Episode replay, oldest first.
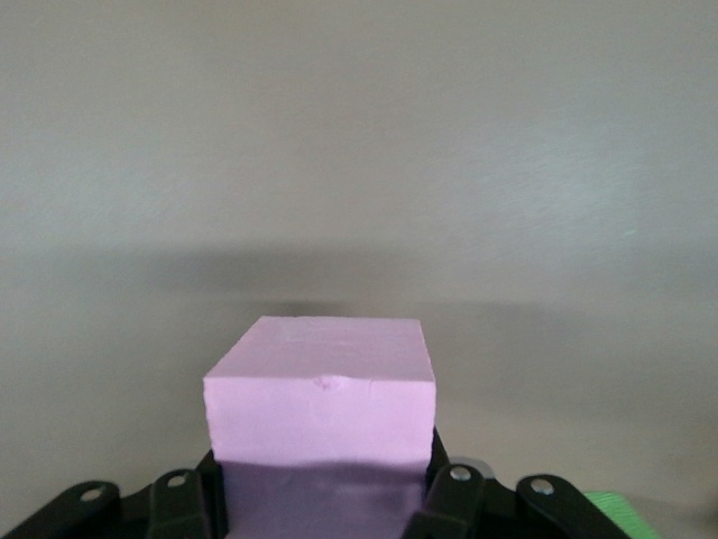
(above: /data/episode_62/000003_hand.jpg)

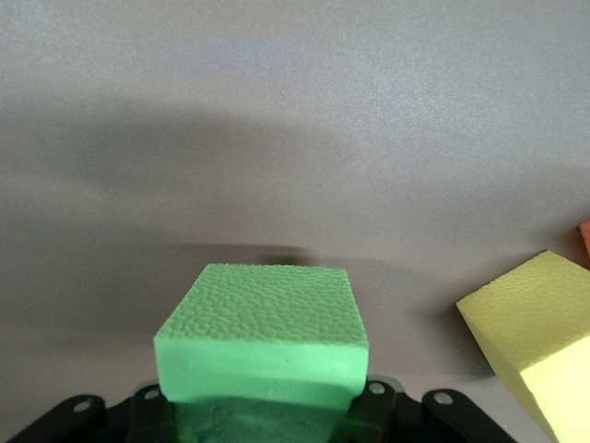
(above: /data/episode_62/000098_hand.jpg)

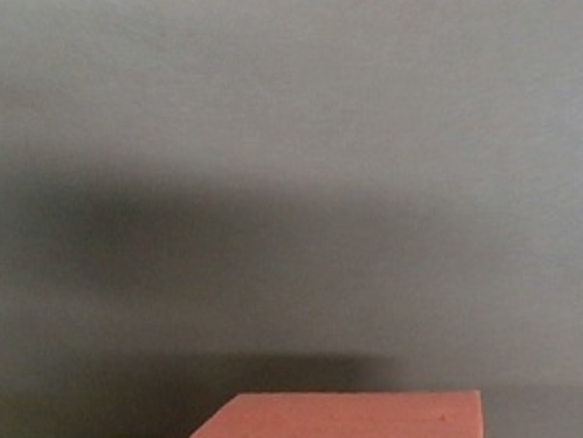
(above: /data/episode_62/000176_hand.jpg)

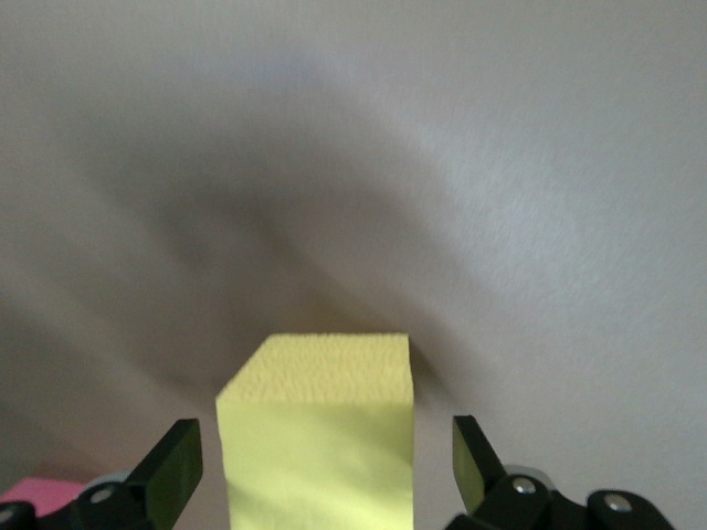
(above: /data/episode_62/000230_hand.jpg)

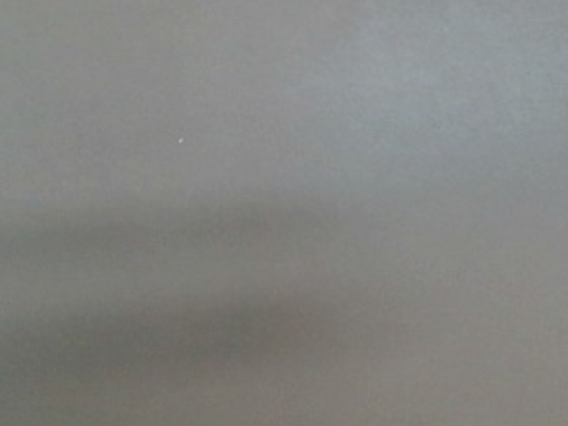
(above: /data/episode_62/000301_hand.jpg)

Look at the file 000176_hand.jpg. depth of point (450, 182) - 9.3 inches.
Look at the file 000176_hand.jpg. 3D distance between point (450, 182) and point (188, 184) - 3.1 inches.
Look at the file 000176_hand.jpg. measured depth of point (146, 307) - 10.0 inches.
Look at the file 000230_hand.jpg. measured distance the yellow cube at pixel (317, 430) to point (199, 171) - 4.3 inches.
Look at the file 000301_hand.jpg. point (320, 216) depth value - 23.6 inches.
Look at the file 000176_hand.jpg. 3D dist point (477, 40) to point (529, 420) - 4.5 inches.
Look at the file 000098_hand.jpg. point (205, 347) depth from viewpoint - 3.8 inches.
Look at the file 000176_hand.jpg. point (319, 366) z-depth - 9.7 inches.
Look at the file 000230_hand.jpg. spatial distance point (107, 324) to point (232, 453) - 3.9 inches.
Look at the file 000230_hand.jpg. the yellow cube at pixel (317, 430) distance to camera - 4.8 inches.
